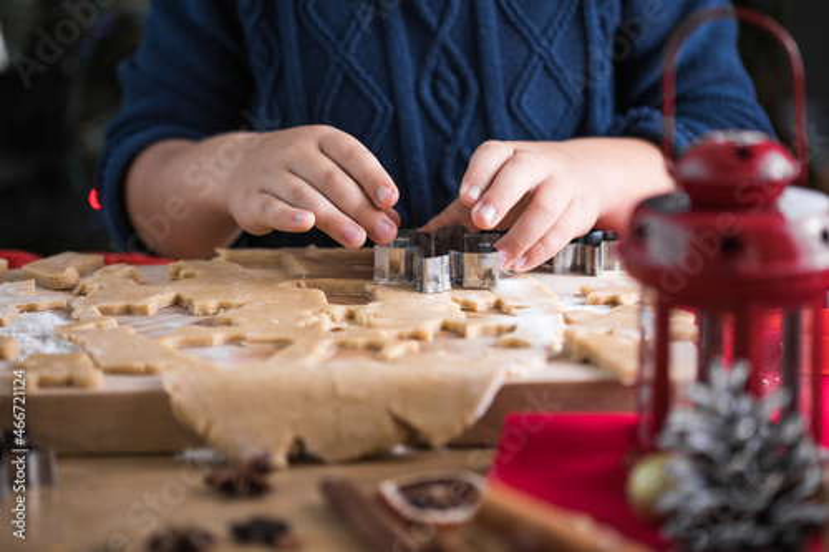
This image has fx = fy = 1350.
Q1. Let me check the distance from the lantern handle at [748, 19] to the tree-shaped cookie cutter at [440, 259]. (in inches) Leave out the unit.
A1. 11.8

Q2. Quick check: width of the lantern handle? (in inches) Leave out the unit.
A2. 2.5

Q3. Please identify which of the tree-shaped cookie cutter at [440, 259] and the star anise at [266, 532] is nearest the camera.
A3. star anise

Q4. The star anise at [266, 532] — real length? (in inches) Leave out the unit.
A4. 1.1

